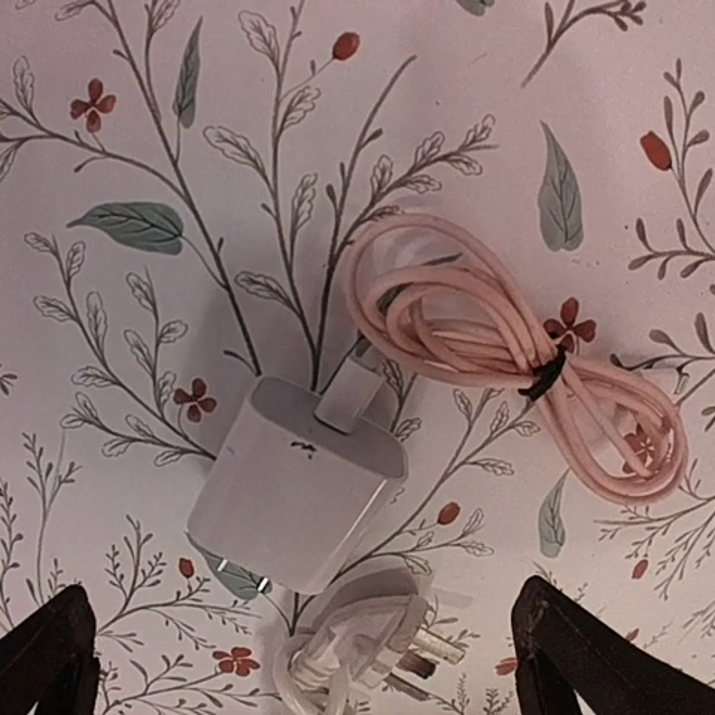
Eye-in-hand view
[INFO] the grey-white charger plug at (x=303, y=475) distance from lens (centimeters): 11.0
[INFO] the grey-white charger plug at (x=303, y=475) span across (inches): 1.5
